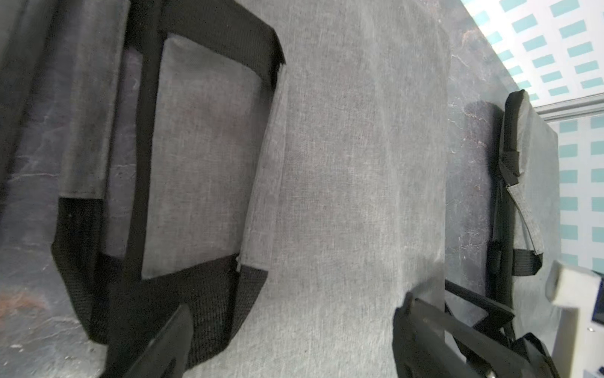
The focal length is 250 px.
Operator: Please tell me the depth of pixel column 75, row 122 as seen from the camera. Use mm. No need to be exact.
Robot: Approx. 111 mm
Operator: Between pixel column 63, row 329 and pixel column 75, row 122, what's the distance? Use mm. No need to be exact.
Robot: Approx. 95 mm
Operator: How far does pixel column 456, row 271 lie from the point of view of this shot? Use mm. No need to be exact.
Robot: Approx. 366 mm
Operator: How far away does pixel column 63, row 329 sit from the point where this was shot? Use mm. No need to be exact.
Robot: Approx. 119 mm
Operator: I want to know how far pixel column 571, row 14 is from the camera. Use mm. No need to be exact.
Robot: Approx. 445 mm
